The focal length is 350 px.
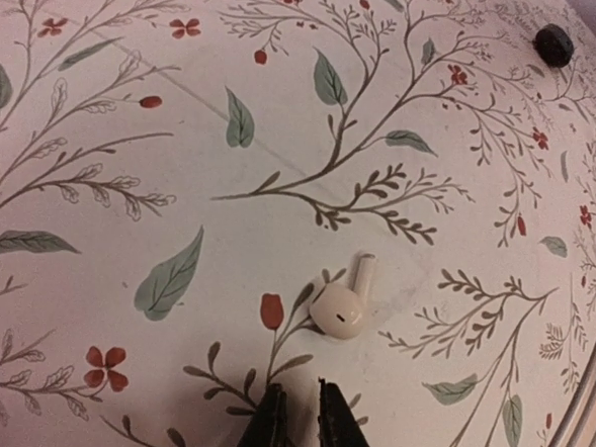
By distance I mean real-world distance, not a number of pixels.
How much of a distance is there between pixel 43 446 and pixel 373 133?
16.5cm

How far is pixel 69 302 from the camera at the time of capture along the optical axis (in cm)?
8.7

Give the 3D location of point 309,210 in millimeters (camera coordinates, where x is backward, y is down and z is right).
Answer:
(-118, -4, 4)

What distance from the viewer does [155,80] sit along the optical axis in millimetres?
115

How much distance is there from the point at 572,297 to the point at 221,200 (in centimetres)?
19.3

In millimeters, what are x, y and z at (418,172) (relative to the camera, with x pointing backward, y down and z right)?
(-138, -21, 51)

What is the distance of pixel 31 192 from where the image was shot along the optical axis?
0.091 m

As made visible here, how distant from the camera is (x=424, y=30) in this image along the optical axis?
6.89 inches

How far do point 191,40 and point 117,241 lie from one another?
87 mm

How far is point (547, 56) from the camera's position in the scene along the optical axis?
22.3 cm

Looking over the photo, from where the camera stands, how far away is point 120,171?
0.336ft

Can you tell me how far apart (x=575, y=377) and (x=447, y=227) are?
127 millimetres

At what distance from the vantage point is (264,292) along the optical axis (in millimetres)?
106

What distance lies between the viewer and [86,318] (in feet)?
0.286

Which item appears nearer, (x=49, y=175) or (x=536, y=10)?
(x=49, y=175)

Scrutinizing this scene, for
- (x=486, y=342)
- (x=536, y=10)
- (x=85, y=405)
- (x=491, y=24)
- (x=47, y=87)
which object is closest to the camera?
(x=85, y=405)

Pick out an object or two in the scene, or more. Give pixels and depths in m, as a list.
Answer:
- white stemmed earbud [342, 306]: 0.099 m
